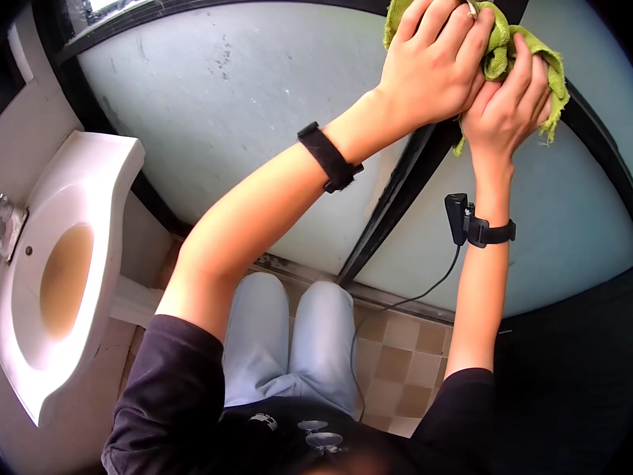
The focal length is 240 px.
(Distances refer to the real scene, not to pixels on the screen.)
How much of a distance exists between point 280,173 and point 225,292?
0.128 meters

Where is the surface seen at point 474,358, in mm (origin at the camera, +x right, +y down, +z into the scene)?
(207, 153, 235)

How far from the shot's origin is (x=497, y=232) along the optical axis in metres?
0.228

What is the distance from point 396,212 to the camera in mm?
394

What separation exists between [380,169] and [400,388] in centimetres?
90.9

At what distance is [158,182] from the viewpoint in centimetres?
65.7

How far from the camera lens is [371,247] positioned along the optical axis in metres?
0.537

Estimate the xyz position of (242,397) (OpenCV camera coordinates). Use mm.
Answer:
(-167, 361, 444)

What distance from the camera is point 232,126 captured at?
0.380 meters

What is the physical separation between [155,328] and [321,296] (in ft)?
1.636

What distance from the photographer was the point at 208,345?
0.630ft

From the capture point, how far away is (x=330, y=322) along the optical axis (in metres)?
0.593

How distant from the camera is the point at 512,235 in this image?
22.1cm

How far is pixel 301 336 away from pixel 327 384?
148 mm

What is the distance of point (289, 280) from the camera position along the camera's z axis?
3.075 feet

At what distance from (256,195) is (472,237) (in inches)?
9.93

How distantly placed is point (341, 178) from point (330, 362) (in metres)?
0.485

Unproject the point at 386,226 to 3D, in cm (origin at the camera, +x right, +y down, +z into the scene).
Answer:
(13.0, -2.1, 44.2)
